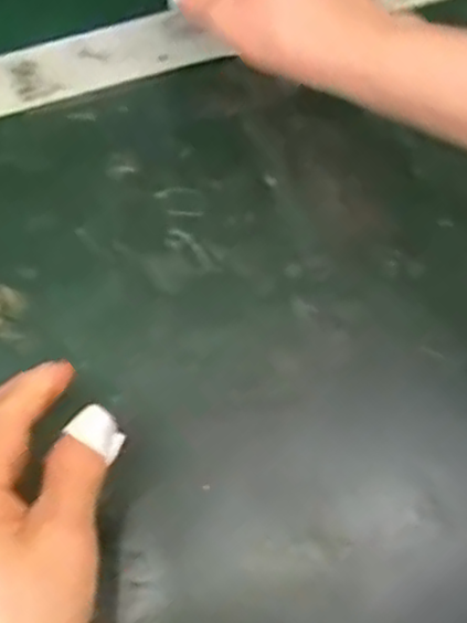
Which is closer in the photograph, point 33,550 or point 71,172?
point 33,550

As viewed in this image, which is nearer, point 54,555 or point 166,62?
point 54,555

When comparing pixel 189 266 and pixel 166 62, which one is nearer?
pixel 189 266

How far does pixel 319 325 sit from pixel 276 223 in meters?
0.060

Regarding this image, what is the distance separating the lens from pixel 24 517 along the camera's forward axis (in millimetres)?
267

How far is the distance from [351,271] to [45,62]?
0.208 m

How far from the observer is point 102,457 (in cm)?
29.2

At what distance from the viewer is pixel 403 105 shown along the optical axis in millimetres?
355

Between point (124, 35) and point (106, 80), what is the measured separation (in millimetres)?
27

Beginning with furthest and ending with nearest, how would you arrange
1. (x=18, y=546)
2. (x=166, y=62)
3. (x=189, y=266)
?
(x=166, y=62)
(x=189, y=266)
(x=18, y=546)

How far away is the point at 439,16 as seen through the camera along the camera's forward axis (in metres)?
0.501

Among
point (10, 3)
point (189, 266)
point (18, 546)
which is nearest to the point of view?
point (18, 546)

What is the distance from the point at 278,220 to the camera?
1.432ft

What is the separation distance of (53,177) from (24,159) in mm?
19

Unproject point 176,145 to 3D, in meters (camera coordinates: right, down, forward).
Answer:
(-0.033, -0.094, 0.451)

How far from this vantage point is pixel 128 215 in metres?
0.423

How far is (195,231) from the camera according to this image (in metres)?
0.426

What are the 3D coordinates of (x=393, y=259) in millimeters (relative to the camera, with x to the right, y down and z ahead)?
(83, -28, 434)

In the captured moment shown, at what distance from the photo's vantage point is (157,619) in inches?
14.17

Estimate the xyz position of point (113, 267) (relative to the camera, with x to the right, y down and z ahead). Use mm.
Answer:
(-63, -23, 413)

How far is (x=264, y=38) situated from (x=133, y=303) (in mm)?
143

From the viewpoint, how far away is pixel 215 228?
16.94 inches

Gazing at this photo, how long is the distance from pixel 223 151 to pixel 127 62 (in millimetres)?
79
